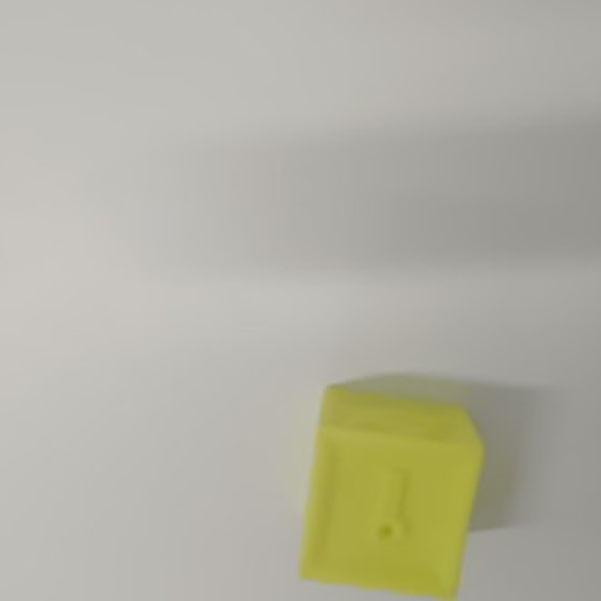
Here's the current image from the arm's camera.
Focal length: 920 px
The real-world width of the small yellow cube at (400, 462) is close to 53mm.
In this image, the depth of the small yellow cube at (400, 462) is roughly 296mm.
